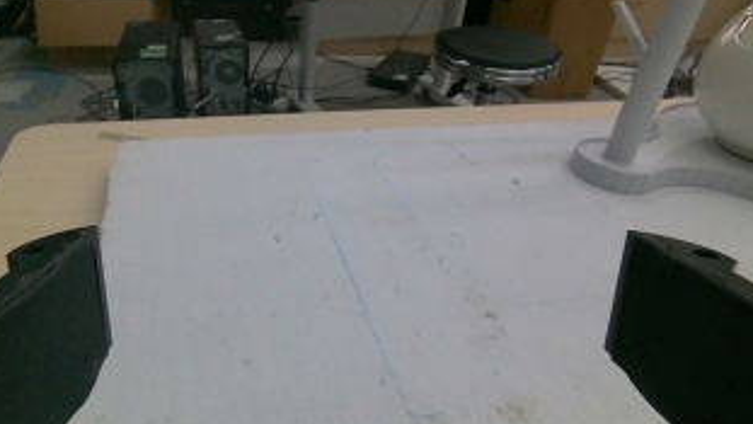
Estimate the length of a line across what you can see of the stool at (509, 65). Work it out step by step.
True span ≈ 27.1 cm
Endpoints: (441, 65), (558, 65)
Span in pixels = 558 − 441 = 117 px
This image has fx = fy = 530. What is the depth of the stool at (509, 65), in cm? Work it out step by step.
Distance from the camera = focal length × true span ÷ span in pixels = 530 × 27.1 ÷ 117 = 122.8 cm
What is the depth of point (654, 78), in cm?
33.7
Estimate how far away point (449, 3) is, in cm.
188.9
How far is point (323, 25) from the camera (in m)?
1.81
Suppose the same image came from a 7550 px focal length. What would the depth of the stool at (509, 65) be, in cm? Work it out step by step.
Distance from the camera = focal length × true span ÷ span in pixels = 7550 × 27.1 ÷ 117 = 1748.8 cm
